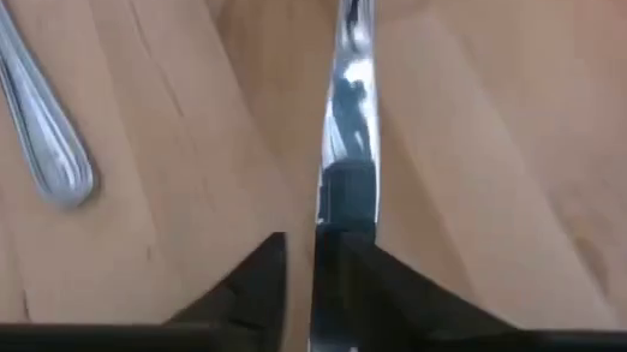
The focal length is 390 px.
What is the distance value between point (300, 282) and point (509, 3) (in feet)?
0.502

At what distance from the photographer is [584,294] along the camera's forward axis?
14.2cm

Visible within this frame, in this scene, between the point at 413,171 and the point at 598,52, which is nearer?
the point at 413,171

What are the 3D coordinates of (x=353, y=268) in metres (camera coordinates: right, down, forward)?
(0.009, 0.022, 0.092)

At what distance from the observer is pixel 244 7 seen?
0.165 m

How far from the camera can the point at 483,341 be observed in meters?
0.046

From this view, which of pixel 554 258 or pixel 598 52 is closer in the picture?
pixel 554 258

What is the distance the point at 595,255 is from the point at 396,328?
0.117 metres

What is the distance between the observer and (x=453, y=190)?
0.489 feet

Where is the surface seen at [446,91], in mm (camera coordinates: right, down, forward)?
(53, -34, 162)

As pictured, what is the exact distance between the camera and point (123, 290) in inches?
4.91

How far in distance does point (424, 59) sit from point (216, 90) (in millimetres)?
87

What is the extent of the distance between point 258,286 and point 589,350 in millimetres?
48

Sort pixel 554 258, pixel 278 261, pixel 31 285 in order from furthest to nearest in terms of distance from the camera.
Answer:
pixel 554 258, pixel 31 285, pixel 278 261

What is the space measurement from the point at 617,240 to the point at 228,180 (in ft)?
0.473

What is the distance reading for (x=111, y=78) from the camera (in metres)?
0.148

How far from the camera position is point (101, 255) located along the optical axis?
127 millimetres

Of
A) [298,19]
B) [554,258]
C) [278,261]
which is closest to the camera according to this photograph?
[278,261]

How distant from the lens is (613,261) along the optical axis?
14.7 cm

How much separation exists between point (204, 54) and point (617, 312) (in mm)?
179

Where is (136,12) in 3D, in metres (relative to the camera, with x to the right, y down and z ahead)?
(-0.075, -0.069, 0.158)

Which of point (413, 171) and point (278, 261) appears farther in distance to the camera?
point (413, 171)

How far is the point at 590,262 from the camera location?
0.480ft
